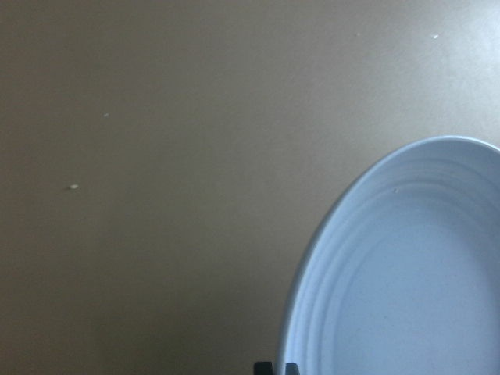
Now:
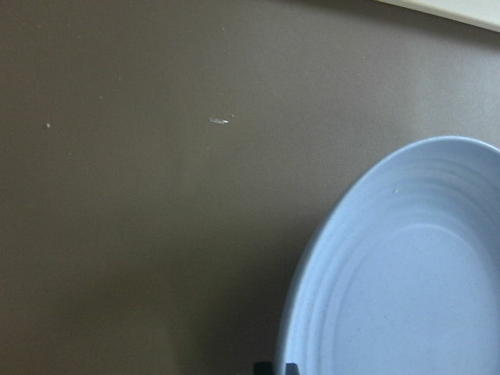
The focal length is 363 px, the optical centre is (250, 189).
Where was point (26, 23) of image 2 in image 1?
out of view
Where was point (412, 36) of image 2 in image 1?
out of view
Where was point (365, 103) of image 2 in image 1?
out of view
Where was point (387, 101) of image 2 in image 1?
out of view
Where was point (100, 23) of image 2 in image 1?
out of view
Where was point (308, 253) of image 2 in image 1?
moved
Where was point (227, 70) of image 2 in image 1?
out of view
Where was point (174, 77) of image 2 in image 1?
out of view
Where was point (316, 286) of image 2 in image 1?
moved
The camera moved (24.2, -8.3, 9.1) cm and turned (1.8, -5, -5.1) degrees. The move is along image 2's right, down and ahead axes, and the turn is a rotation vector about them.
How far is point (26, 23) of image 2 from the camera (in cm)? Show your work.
Same point in image 1: out of view, so can't triangulate
Estimated depth ≈ 19.0 cm
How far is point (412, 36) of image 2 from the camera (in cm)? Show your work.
Same point in image 1: out of view, so can't triangulate
Estimated depth ≈ 27.4 cm
